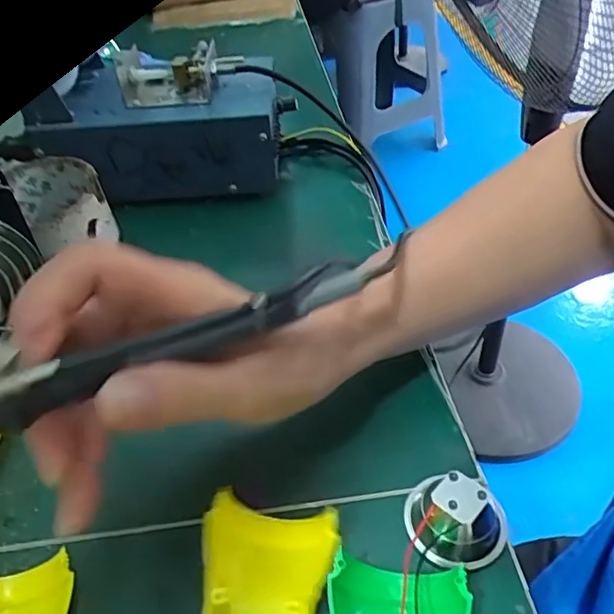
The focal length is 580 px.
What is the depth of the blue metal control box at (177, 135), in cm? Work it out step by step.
Edges: (25, 130), (279, 146)
Actual span ≈ 19.6 cm
Span in the image = √((279 - 25)² + (146 - 130)²) = 255 px
Depth = focal length · actual span / span in the image = 580 · 19.6 / 255 = 44.6 cm
